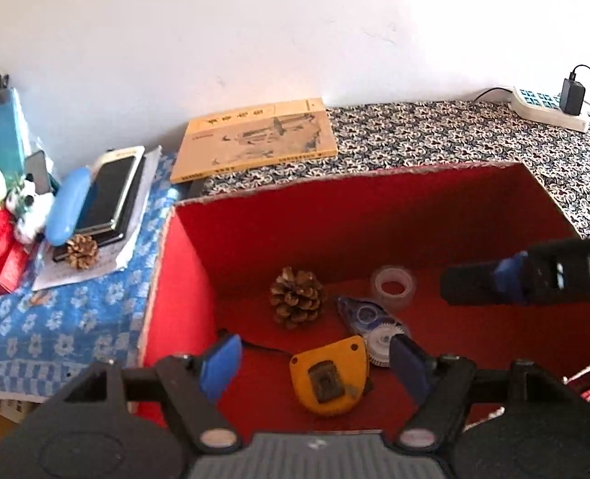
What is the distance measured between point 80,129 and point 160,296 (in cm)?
56.5

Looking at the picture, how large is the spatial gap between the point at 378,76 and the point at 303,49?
139 mm

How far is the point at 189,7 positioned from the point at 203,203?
0.412 m

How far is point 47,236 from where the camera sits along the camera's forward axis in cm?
40.4

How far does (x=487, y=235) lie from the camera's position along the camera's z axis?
28.5 cm

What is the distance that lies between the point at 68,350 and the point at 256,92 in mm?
496

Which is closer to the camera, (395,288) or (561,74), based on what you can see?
(395,288)

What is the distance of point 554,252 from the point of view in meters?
0.073

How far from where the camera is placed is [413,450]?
5.3 centimetres

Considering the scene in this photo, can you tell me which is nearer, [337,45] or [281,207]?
[281,207]

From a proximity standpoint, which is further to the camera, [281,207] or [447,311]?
[447,311]

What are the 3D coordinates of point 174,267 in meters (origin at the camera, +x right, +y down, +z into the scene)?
(-0.083, 0.019, 0.223)

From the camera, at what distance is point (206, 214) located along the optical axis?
9.73 inches

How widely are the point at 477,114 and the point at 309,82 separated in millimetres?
307

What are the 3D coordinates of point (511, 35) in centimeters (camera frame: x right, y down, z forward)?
(39.3, -39.4, 45.2)

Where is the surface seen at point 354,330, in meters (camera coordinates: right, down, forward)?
(0.049, 0.076, 0.273)

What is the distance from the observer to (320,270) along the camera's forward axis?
30.5 cm

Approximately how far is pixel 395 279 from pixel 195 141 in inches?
15.62

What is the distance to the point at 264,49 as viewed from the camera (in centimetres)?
50.1

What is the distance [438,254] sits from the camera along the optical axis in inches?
11.87

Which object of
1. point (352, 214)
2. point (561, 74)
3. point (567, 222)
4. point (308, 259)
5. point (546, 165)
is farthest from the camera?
point (561, 74)

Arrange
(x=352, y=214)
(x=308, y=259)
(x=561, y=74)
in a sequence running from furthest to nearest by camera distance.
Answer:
(x=561, y=74)
(x=308, y=259)
(x=352, y=214)

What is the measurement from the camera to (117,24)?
1.409ft
